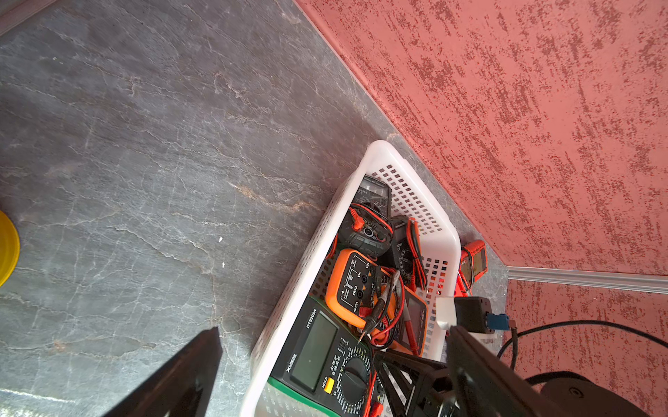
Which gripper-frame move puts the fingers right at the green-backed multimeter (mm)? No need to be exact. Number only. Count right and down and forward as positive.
[-11, 176, 89]
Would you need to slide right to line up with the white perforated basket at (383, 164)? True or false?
true
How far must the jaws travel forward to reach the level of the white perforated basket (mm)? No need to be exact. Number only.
278
